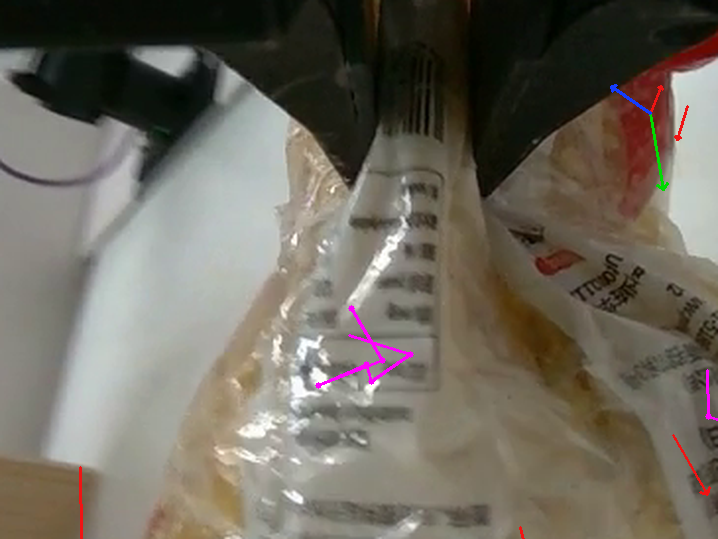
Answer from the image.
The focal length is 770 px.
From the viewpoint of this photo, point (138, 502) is 0.562 meters away.
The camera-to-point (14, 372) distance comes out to 0.870 meters.
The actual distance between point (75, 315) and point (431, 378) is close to 0.900 meters.
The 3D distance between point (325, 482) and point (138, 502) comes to 0.493 meters.
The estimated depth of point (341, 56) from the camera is 0.080 meters.
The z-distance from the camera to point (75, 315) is 0.936 meters.
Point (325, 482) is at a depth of 0.114 meters.
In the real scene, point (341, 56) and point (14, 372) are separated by 0.889 meters, point to point.
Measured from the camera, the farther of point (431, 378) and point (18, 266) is point (18, 266).
